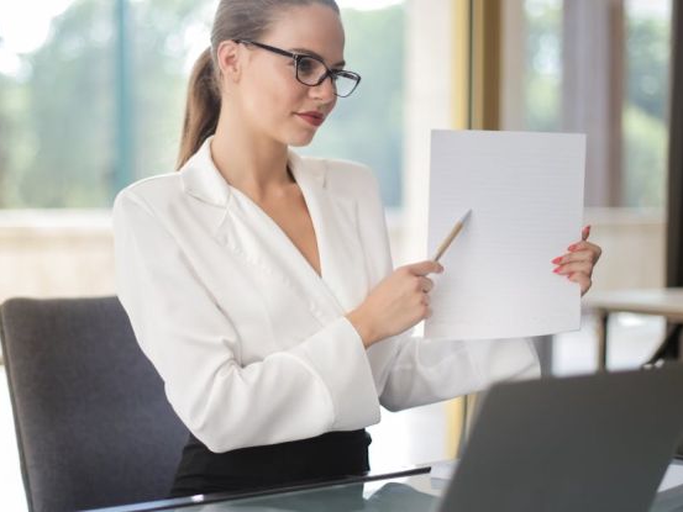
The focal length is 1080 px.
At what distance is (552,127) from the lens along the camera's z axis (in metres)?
6.52

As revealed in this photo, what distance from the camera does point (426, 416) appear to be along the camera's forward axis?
141 inches

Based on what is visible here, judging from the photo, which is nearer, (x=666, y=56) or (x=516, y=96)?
(x=516, y=96)

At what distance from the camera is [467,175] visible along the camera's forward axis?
1.34 meters

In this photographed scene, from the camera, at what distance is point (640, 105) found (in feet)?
22.2

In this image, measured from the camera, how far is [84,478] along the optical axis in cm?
152

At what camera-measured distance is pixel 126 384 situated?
62.9 inches

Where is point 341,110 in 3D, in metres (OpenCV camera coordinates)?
(0.00, -0.76, 5.66)

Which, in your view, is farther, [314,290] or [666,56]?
[666,56]

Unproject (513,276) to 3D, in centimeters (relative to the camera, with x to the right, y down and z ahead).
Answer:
(22, 3, 139)

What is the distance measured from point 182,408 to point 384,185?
4627 millimetres

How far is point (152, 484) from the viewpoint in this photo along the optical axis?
161 centimetres

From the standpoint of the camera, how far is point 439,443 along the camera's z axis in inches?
137

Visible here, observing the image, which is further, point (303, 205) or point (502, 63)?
point (502, 63)

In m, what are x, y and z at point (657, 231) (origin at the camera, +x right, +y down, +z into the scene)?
(1.87, -0.15, 6.52)

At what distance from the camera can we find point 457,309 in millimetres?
1395

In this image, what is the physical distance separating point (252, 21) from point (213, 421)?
593 millimetres

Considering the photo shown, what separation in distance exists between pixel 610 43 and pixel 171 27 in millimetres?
3008

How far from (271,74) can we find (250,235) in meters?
0.24

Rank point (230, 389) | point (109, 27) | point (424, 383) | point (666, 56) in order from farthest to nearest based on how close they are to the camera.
point (666, 56) → point (109, 27) → point (424, 383) → point (230, 389)

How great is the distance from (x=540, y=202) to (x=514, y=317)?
0.15 m

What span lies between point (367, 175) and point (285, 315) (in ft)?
1.21

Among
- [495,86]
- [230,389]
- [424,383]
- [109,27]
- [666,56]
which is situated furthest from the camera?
[666,56]
